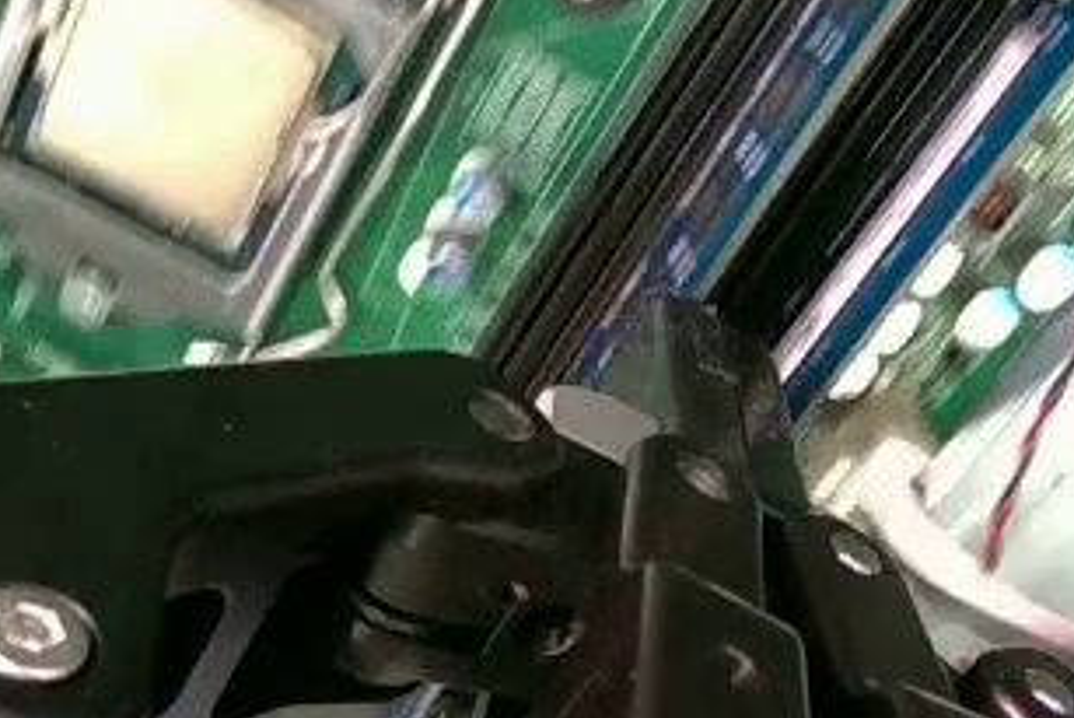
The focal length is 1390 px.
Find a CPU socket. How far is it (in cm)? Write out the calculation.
Pixel: (201, 57)
Edge pixels: (9, 5), (358, 151)
Span in pixels = √((358 − 9)² + (151 − 5)²) = 378 px
Physical span ≈ 4.6 cm
Distance = focal length × physical span / span in pixels = 1390 × 4.6 / 378 = 16.9 cm
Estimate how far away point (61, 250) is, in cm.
18.7
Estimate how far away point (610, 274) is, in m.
0.190
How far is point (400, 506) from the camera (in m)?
0.110
